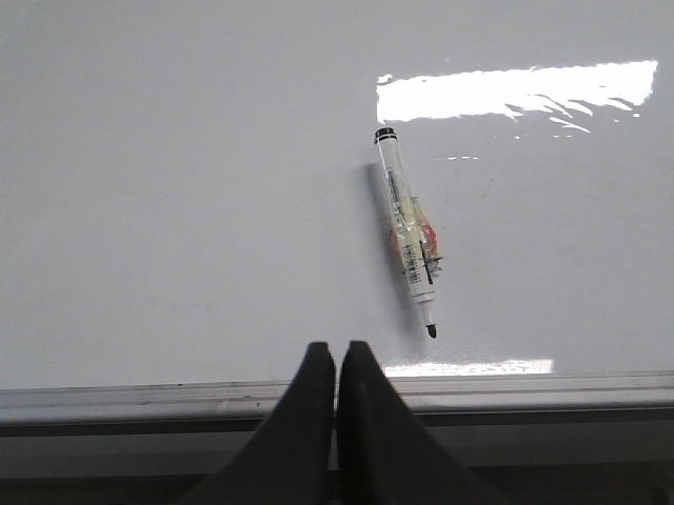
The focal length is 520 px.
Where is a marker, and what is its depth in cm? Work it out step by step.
Location: (413, 236)
Endpoints: (375, 134), (434, 298)
Apparent span = √((434 − 375)² + (298 − 134)²) = 174 px
True span ≈ 11.3 cm
Depth = focal length × true span ÷ apparent span = 520 × 11.3 ÷ 174 = 33.8 cm
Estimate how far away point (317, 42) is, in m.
0.386
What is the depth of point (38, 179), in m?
0.350
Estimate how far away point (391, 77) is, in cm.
37.9
